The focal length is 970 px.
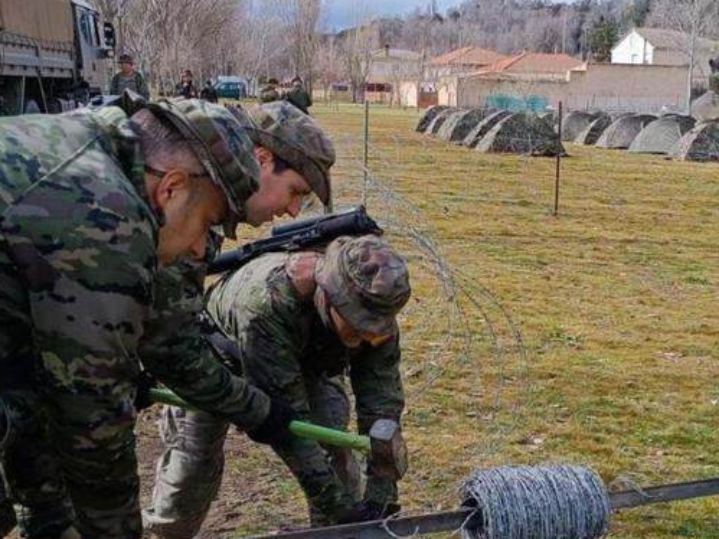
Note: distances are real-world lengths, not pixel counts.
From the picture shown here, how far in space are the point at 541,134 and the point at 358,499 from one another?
926 inches

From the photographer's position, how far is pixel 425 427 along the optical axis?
6.26 metres

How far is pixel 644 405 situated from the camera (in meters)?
6.83

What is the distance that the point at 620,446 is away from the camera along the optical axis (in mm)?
6055

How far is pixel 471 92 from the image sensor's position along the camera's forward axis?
2779 inches

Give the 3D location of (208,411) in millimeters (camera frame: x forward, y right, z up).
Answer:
(3400, -528, -497)

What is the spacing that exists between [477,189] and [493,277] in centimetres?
796

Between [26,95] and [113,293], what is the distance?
1541 cm

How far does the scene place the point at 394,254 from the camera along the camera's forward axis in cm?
360

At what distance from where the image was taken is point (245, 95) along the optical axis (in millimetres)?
74688

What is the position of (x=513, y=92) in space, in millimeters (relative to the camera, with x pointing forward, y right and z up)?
(69737, 11179, 12776)

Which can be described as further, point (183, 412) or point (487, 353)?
point (487, 353)

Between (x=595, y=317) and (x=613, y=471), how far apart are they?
3890mm

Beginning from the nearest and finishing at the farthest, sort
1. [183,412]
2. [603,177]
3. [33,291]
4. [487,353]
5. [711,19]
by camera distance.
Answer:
[33,291] < [183,412] < [487,353] < [603,177] < [711,19]

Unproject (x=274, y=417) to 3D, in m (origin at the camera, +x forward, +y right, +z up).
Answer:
(3.49, -0.31, -0.53)

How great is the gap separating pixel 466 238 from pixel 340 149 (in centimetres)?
796

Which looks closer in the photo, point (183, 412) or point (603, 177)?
point (183, 412)

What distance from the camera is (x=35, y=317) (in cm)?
225

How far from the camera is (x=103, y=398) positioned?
93.1 inches

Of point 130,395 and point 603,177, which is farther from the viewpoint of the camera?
point 603,177

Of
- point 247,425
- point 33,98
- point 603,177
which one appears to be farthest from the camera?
point 603,177

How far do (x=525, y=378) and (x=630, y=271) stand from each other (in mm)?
4929

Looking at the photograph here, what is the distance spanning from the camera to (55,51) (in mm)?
17850
